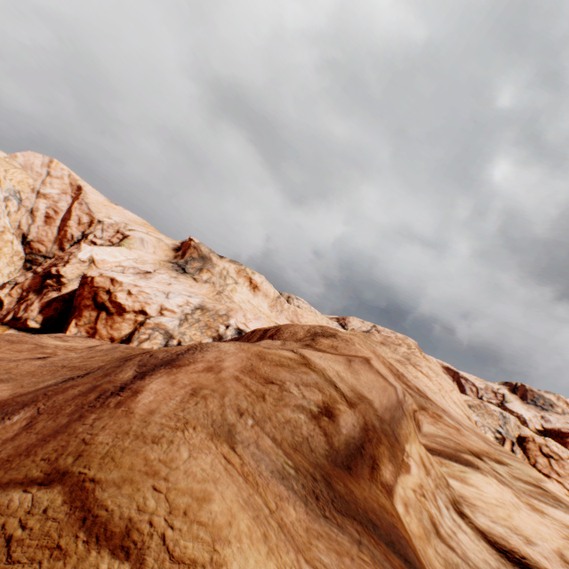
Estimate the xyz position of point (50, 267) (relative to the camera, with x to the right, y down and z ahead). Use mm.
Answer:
(-22066, -1633, 26797)

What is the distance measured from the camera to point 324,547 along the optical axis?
87.4 inches

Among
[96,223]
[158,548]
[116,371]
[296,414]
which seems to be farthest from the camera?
[96,223]

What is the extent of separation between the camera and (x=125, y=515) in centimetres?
182

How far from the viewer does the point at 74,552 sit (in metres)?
1.64

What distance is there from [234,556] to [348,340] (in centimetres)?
704

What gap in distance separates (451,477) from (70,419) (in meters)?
5.92

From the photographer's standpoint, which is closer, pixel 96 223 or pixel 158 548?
pixel 158 548

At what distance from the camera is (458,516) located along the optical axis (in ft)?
13.5

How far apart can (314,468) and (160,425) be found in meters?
1.84

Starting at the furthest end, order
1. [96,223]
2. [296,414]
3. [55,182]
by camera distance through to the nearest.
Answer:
[55,182], [96,223], [296,414]

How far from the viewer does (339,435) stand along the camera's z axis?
393cm

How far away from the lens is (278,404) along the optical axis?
4.08 meters

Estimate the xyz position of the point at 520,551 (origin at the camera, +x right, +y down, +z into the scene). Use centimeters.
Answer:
(319, 361, 385)

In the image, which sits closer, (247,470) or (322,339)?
(247,470)

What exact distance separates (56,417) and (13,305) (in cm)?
3061

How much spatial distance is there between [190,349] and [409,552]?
406 cm

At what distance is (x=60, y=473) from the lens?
85.7 inches

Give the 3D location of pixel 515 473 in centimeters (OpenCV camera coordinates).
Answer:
(451, 369, 556)

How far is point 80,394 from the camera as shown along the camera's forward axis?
376 centimetres

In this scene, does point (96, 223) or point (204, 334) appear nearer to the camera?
point (204, 334)

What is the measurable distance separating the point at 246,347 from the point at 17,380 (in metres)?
3.76

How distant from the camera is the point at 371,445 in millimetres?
4082
